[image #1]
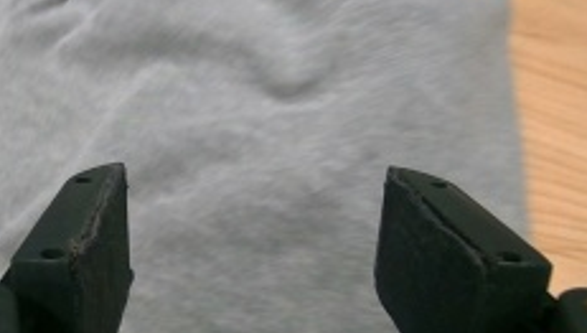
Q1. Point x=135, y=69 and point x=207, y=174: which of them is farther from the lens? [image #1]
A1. Point x=135, y=69

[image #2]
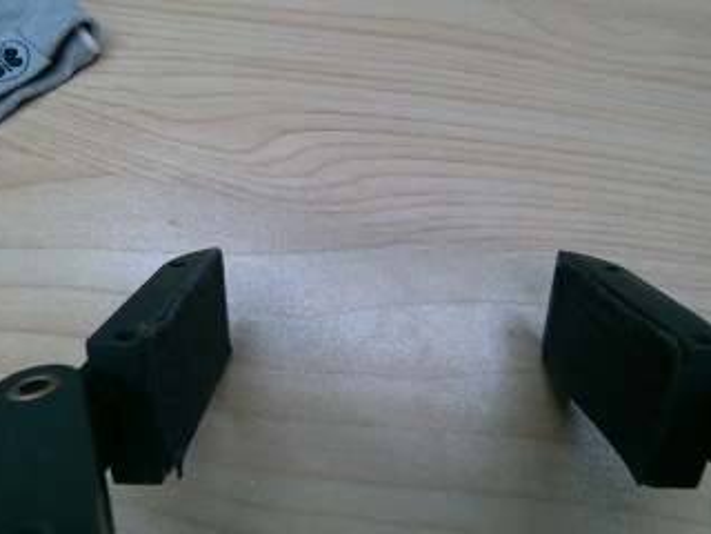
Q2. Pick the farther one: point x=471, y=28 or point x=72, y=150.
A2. Point x=471, y=28

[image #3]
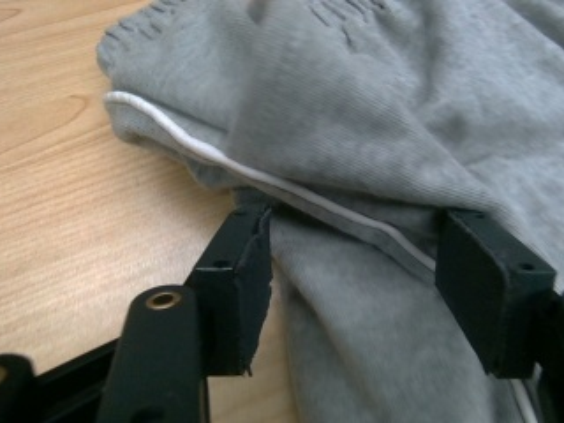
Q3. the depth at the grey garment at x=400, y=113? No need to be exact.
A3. 9 cm

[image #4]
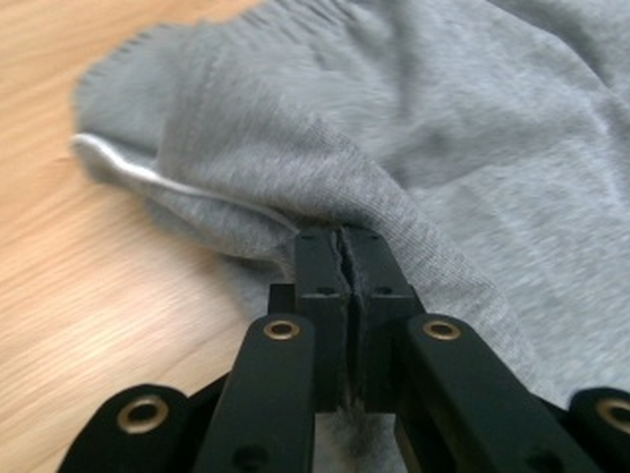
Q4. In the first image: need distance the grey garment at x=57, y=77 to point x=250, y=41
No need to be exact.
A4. 7 cm

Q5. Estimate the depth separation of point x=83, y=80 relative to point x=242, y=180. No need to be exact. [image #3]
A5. 5 cm

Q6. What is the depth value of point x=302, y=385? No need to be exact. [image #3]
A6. 10 cm

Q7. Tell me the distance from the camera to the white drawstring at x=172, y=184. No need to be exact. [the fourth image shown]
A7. 15 cm

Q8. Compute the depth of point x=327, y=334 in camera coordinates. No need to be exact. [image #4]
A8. 8 cm

